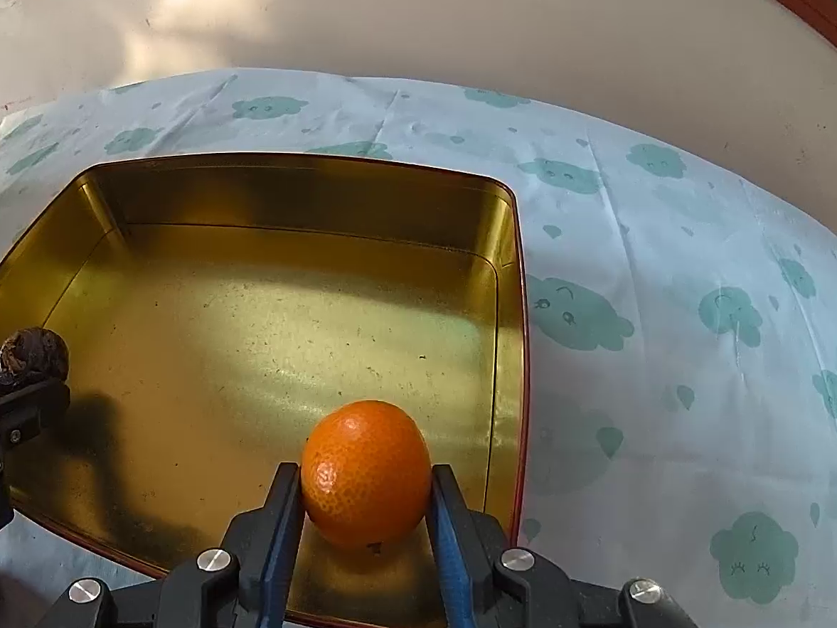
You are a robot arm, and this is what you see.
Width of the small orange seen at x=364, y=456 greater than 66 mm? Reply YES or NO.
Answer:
NO.
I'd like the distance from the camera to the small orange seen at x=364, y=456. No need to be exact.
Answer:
About 0.10 m.
